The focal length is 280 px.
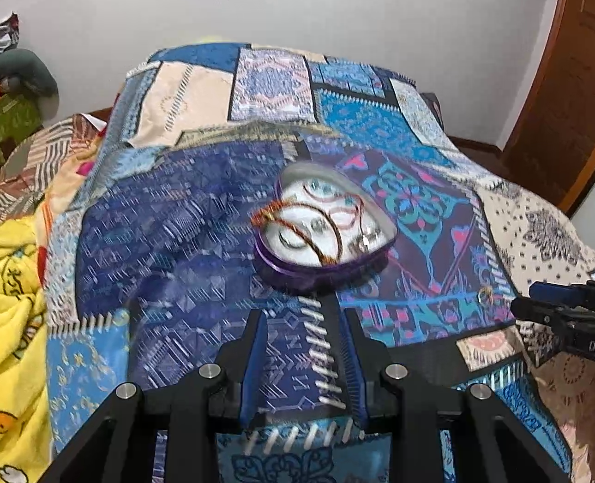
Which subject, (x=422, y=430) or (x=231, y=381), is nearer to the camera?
(x=422, y=430)

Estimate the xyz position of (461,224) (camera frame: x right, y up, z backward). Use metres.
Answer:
(0.163, 0.018, -0.250)

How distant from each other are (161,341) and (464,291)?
240 mm

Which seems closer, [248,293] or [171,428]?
[171,428]

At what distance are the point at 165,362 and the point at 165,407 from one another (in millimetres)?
92

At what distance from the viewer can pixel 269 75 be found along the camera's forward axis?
56.3 centimetres

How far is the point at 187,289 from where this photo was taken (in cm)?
17.6

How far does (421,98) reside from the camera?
664 mm

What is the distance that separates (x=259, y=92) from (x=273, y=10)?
87.8 cm

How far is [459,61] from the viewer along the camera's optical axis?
49.43 inches

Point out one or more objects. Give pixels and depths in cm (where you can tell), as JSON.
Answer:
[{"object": "box", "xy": [322, 268], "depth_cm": 17.2}, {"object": "braided red-and-gold bracelet", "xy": [299, 231]}]

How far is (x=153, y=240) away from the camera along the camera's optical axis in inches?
7.35

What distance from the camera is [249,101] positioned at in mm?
511

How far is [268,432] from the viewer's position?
120mm

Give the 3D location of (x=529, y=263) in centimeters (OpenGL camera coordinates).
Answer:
(25.7, -2.3, -23.6)

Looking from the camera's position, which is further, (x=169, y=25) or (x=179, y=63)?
(x=169, y=25)

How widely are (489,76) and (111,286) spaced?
2.147 m

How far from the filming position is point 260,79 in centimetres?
55.5
